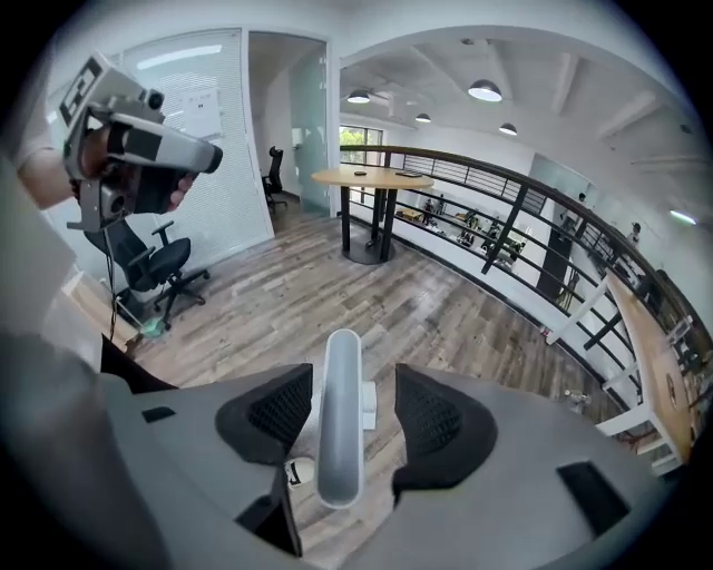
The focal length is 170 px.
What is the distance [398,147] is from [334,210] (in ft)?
4.098

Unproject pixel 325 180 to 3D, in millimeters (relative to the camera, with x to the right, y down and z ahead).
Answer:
(-186, -661, 989)

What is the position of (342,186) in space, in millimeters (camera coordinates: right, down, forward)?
(-100, -801, 1288)

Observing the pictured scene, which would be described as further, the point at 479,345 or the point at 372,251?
the point at 372,251

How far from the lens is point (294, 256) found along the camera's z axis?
1667mm

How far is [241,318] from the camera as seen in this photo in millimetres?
1096

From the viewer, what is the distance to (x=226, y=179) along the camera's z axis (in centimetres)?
127.1

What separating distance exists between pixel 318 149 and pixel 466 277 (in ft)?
7.720

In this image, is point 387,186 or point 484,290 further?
point 484,290

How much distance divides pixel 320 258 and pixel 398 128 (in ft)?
24.758

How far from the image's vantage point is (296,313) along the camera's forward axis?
3.785 feet

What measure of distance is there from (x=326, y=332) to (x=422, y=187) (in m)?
1.127

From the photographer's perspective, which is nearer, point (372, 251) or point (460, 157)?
point (460, 157)

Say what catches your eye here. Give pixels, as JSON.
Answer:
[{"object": "handle", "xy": [342, 377]}]

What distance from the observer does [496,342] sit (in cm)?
94.4

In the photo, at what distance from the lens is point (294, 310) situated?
1.176m

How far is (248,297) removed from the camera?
4.094 feet

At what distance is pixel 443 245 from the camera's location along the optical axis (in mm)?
1615
